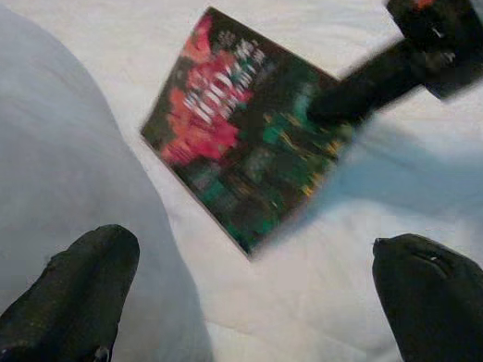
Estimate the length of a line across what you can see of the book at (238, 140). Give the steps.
Actual size ~ 14.4 cm
Endpoints: (202, 203), (290, 52)
Apparent size = sqrt((290 - 202)**2 + (203 - 52)**2) = 175 px
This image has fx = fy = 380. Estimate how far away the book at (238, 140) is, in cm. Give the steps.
Depth = focal length * actual size / apparent size = 380 * 14.4 / 175 = 31.3 cm
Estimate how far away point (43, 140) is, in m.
0.224
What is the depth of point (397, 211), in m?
0.309
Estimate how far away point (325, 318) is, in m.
0.269
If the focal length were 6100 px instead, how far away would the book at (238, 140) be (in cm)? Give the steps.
Depth = focal length * actual size / apparent size = 6100 * 14.4 / 175 = 501.9 cm
